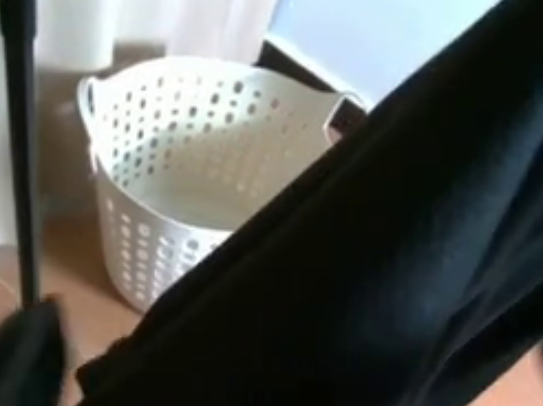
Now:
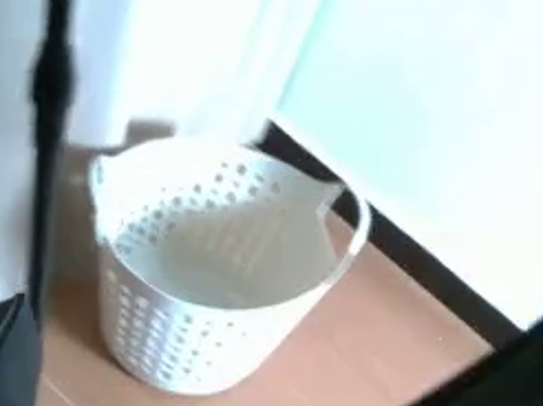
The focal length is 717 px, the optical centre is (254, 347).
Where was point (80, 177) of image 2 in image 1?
[70, 105]
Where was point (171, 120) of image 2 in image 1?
[160, 39]
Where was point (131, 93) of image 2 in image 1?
[115, 11]
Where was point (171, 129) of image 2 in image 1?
[161, 48]
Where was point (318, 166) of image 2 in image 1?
[317, 81]
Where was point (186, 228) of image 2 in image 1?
[185, 155]
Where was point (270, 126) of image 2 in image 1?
[265, 47]
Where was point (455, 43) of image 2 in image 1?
out of view
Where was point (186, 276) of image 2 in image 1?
[188, 204]
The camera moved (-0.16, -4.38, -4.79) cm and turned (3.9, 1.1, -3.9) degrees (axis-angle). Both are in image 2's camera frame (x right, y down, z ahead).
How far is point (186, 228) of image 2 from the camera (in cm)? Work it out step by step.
In image 1: (185, 155)
Lens distortion: small
Without the rotation = (185, 155) rotated by (-3.9, -1.1, 3.9) degrees = (184, 201)
Parallax in y = 201 - 228 = -27 px
Pixels from centre = 201 - 347 = -146 px
Depth = (focal length × move down - pixels from centre × move ahead) / parallax = (717 × (-4.38) - (-146) × (-4.79)) / (-27) = (-3140.46 - 699.34) / (-27) = -3839.8 / (-27) = 142.2 cm
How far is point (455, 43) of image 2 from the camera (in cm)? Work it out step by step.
In image 1: out of view, so can't triangulate
Estimated depth ≈ 133.1 cm
